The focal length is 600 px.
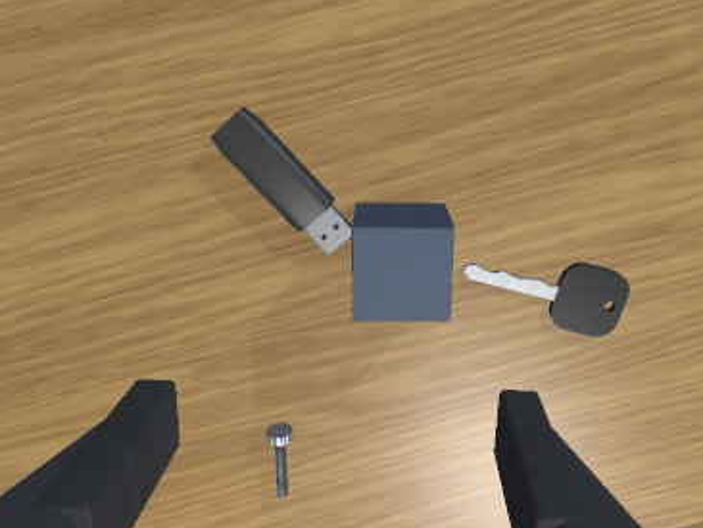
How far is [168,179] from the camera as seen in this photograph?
0.20 metres

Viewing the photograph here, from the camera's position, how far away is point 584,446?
229 millimetres

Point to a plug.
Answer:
[281,179]

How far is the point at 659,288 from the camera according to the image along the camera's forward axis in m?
0.21

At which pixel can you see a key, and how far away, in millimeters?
[569, 294], 205 millimeters

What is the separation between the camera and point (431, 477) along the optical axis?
23.6cm

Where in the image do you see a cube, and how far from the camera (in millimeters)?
(402, 262), 176 millimeters

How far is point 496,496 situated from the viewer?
238mm

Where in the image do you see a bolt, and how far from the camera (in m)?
[279, 438], 0.222 m

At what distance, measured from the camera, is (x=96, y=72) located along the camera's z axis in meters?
0.19

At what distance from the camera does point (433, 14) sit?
179mm
